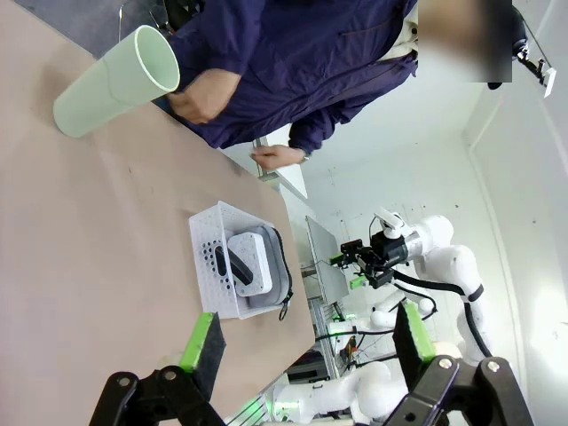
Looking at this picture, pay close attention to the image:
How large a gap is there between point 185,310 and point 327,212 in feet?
10.667

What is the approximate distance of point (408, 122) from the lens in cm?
296.9

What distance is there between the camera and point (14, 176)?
256 mm

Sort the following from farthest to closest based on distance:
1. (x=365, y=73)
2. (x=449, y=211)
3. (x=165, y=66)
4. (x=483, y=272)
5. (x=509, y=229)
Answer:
(x=449, y=211) → (x=483, y=272) → (x=509, y=229) → (x=365, y=73) → (x=165, y=66)

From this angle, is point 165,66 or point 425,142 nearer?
point 165,66

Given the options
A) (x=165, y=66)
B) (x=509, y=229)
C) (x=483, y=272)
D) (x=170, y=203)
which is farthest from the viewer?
(x=483, y=272)

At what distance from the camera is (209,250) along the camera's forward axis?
558 mm

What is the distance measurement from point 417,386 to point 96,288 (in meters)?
0.373

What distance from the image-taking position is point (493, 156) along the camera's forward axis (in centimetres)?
272.9

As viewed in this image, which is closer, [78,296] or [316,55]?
[78,296]

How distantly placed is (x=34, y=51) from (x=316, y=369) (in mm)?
2504

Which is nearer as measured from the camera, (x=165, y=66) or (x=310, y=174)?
(x=165, y=66)

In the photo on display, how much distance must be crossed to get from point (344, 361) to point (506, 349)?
215.0cm

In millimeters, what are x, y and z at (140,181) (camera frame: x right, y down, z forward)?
(-230, -58, 479)

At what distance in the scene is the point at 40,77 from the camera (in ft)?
0.984

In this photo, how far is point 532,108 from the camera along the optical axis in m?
1.854

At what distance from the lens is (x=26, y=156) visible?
27.4 cm

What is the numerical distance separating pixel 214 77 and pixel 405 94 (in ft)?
8.249

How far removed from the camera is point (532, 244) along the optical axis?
2306mm

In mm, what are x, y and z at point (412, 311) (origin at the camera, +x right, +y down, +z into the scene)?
(58, 43, 134)

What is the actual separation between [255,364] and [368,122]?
273.3 cm

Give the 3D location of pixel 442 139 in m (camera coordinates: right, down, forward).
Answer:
(1.847, -0.913, 3.373)

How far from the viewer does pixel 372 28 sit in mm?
547
